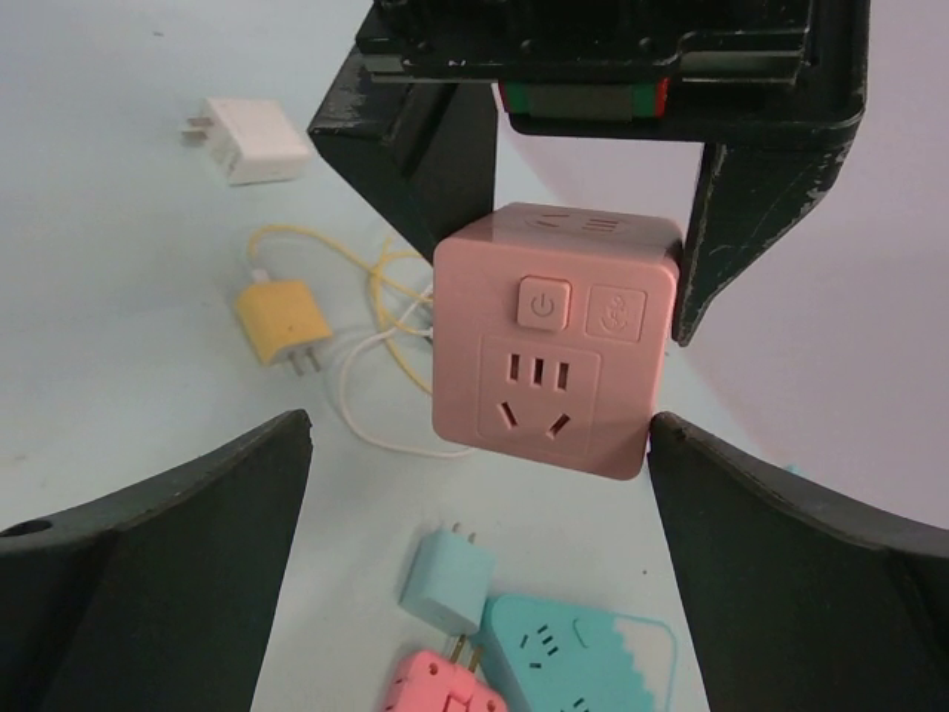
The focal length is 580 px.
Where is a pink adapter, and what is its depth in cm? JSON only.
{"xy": [555, 297], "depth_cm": 13.5}
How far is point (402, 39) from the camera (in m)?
0.108
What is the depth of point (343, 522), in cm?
32.2
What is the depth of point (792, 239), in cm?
62.2
